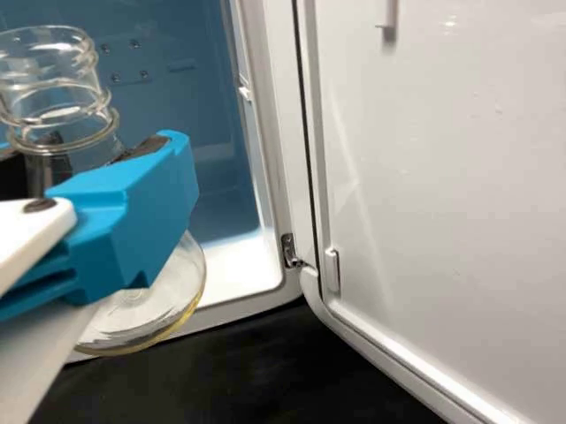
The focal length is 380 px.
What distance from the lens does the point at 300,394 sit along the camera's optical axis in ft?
0.851

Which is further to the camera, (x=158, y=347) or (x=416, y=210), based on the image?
(x=158, y=347)

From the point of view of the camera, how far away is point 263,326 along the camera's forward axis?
315 mm

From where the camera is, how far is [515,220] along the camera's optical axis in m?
0.153

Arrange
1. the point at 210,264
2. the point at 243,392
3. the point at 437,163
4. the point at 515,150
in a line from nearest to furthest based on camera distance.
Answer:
the point at 515,150
the point at 437,163
the point at 243,392
the point at 210,264

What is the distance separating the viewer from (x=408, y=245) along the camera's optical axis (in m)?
0.203

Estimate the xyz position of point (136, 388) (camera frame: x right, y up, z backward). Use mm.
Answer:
(-101, -124, -275)

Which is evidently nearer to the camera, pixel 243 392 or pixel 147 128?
pixel 243 392

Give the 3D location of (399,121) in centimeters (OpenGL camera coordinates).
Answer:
(5.7, 4.3, -18.3)

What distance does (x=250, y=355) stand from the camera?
29.1 centimetres

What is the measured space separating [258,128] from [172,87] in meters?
0.177

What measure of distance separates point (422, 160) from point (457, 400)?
0.134 meters

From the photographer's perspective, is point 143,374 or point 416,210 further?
point 143,374

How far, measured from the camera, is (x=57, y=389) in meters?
0.279

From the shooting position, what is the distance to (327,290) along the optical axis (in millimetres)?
280

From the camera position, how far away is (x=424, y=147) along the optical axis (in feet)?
0.576

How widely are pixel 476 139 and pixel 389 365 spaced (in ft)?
0.522

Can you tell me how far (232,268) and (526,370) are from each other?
0.230 metres

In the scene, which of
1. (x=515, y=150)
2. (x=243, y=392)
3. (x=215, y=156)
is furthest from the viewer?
(x=215, y=156)

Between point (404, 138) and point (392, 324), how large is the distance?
0.383 feet

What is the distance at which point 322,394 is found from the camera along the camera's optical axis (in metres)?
0.258

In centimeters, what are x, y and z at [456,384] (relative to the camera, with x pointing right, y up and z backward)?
(9.6, -9.4, -21.1)

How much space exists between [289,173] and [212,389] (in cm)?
15.9
